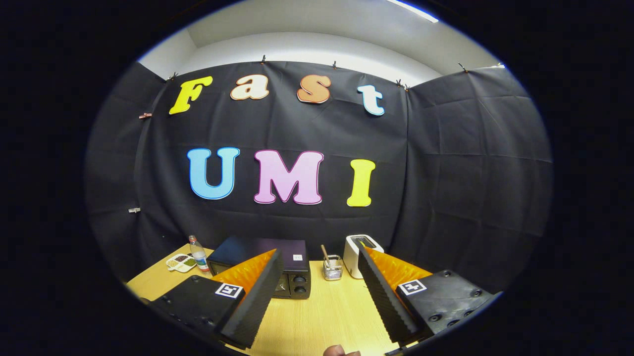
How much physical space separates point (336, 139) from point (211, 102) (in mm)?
940

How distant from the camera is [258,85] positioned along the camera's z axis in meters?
0.90

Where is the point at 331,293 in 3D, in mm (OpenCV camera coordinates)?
(38, 484, 493)

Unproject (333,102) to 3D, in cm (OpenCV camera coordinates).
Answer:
(9.4, -71.3, 108.3)

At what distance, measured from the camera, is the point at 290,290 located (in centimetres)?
43.6

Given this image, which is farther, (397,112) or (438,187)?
(397,112)

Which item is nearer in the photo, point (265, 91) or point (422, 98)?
point (265, 91)

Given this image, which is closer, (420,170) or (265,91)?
(265,91)

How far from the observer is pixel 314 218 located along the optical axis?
93.9 centimetres

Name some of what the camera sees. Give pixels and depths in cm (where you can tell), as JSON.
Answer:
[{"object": "white pop-up toaster", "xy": [353, 258], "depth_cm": 60.9}, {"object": "wooden table", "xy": [317, 311]}, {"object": "wire cup", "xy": [333, 268]}, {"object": "black toaster oven", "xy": [290, 258], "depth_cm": 50.4}, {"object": "plastic bottle", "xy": [199, 253], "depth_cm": 46.4}]

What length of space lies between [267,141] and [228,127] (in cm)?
29.2

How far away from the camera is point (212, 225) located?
0.78 metres

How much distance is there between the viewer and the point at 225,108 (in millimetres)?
824

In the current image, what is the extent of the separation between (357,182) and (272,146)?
23.65 inches

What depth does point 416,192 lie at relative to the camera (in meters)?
1.15

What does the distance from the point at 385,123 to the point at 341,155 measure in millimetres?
579

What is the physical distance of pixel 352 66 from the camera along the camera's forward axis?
47.57 inches

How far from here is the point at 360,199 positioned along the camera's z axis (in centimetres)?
103.5
